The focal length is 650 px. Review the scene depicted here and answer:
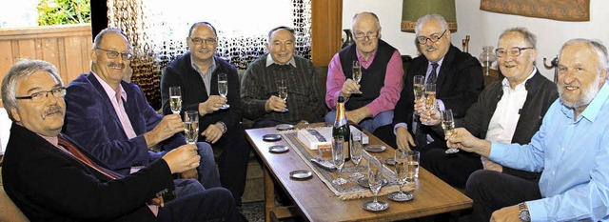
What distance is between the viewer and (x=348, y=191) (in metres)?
2.57

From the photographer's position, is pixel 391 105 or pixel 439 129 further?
pixel 391 105

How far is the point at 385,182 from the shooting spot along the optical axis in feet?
8.69

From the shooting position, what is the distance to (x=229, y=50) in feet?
16.5

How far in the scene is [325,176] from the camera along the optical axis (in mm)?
2777

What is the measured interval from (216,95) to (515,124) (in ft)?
5.72

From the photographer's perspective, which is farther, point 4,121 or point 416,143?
point 4,121

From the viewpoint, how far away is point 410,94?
13.3ft

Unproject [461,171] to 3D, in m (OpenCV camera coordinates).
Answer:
(0.80, 0.31, 3.33)

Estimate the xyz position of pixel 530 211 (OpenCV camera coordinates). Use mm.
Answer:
(832, 371, 2385)

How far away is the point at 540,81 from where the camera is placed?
124 inches

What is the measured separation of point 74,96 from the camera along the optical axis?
9.83 ft

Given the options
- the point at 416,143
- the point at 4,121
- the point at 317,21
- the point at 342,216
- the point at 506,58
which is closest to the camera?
the point at 342,216

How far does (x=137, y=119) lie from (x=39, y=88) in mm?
1086

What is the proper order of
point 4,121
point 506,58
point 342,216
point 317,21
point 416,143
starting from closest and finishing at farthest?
point 342,216 < point 506,58 < point 416,143 < point 317,21 < point 4,121

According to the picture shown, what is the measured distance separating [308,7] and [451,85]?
166 centimetres

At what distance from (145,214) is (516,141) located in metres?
1.80

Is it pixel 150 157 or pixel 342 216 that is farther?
pixel 150 157

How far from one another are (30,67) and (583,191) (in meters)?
2.04

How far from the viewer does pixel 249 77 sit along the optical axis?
437 centimetres

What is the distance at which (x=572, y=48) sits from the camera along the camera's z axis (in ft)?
8.19

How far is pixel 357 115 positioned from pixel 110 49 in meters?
1.63

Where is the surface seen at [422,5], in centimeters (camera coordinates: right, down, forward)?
(86, -77, 475)
